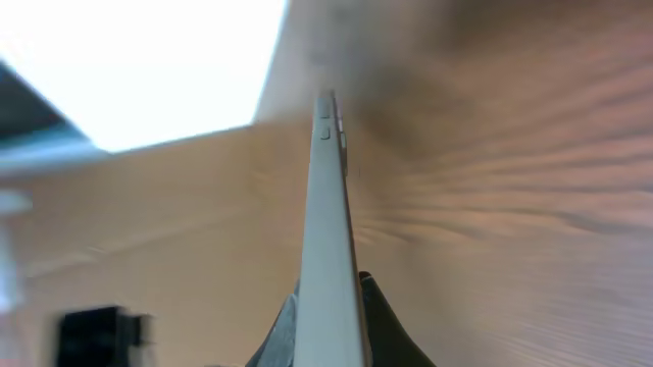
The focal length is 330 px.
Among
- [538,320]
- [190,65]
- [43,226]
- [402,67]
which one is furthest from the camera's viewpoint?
[43,226]

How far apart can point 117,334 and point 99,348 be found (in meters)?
0.01

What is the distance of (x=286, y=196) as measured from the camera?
738mm

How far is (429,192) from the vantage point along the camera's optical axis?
0.28 metres

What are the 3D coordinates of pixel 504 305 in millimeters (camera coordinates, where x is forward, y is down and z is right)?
(237, 89, 131)

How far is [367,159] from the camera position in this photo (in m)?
0.36

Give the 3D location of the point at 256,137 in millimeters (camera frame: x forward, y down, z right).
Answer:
(863, -117, -174)

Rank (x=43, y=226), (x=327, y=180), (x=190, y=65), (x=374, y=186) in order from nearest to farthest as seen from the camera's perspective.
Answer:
(x=327, y=180) → (x=374, y=186) → (x=190, y=65) → (x=43, y=226)

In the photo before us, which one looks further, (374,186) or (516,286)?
(374,186)

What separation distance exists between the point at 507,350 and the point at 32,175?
0.95m

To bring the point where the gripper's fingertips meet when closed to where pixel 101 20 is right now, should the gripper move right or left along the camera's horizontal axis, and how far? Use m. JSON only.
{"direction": "left", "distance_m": 0.268}

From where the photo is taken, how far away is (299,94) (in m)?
0.50

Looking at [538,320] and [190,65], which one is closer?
[538,320]

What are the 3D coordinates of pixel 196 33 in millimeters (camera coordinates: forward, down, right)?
(466, -211, -180)

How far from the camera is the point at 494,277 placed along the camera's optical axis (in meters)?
0.24

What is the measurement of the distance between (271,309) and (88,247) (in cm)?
45.2

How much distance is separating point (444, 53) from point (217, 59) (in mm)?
427

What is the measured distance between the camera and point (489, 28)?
0.19 meters

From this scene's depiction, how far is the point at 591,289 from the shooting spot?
178mm

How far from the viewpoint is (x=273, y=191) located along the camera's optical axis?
0.84 m

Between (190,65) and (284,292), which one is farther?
(284,292)

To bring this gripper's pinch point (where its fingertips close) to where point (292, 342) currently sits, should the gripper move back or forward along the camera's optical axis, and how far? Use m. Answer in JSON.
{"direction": "back", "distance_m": 0.034}

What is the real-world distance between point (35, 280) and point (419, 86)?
2.861ft

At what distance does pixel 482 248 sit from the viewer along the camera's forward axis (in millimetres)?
244

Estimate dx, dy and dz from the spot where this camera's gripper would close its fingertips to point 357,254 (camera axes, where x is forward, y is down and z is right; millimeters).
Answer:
(363, 65, 47)

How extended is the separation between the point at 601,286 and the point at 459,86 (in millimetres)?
141

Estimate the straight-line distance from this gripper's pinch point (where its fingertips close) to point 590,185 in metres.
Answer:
0.15
